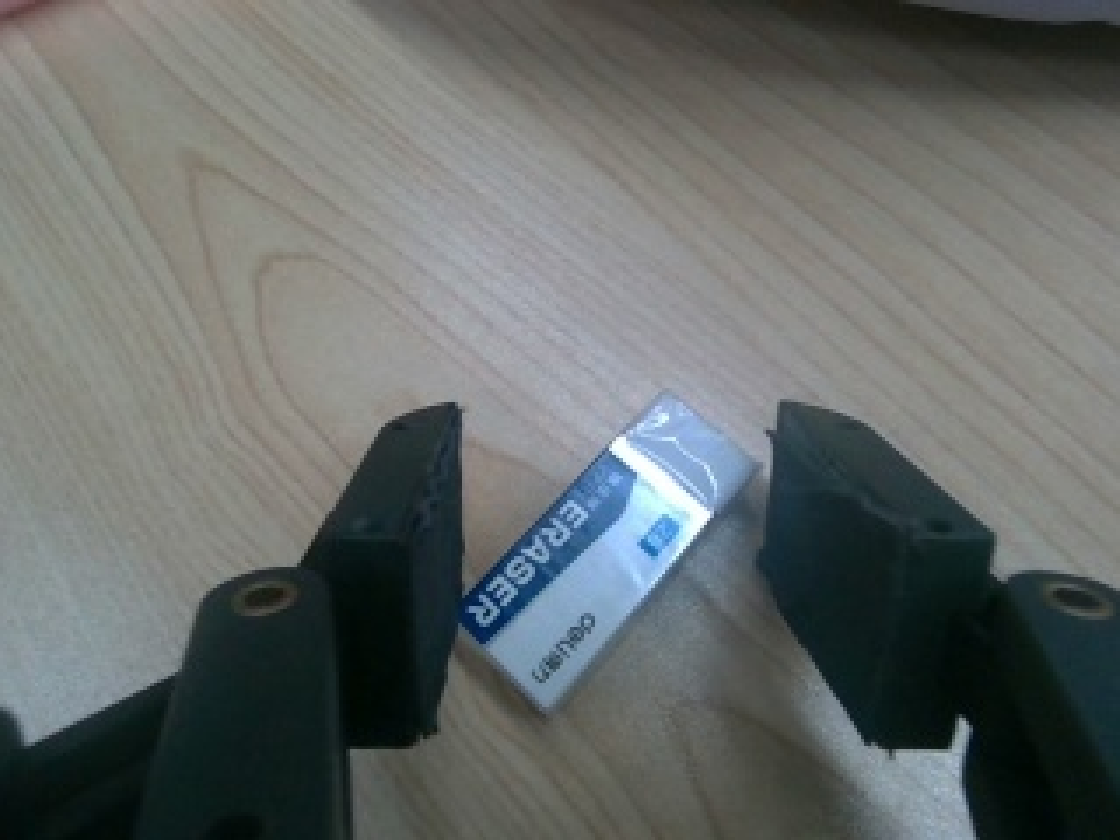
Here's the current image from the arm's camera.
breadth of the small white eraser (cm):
1.7
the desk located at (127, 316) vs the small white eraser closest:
small white eraser
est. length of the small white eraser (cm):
4.3
